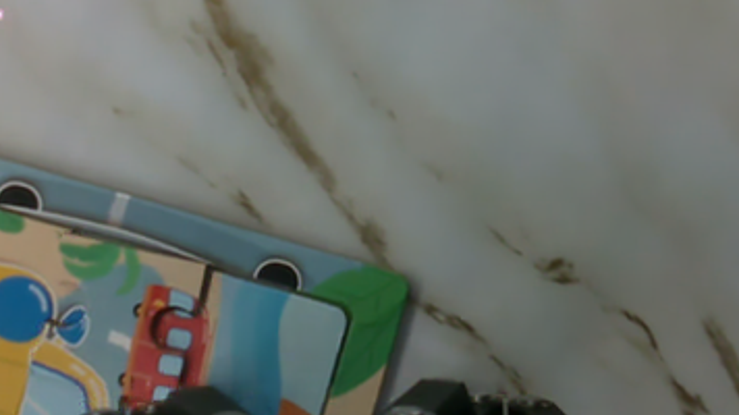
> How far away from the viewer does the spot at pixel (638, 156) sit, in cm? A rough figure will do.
It's roughly 27 cm from the lens.
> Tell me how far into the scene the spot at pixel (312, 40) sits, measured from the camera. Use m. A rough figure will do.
Approximately 0.26 m.
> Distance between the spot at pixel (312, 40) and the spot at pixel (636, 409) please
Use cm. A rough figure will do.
approx 14 cm
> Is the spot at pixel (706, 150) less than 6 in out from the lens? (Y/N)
N
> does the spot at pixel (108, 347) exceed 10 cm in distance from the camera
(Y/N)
Y
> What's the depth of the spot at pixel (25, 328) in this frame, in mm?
Estimated at 263 mm.
